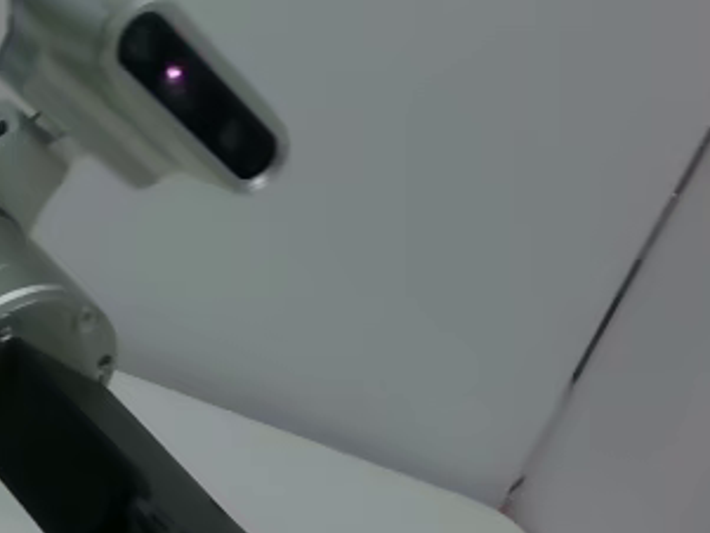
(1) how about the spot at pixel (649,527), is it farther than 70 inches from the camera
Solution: no
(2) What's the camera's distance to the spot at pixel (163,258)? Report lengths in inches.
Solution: 32.9 inches
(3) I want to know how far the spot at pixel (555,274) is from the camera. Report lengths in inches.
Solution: 35.3 inches
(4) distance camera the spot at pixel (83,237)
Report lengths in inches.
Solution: 32.3 inches
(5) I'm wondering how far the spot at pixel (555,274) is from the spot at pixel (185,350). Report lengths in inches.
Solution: 9.2 inches
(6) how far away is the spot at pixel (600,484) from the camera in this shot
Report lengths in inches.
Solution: 33.7 inches
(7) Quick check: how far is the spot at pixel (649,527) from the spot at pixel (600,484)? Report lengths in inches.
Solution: 2.2 inches
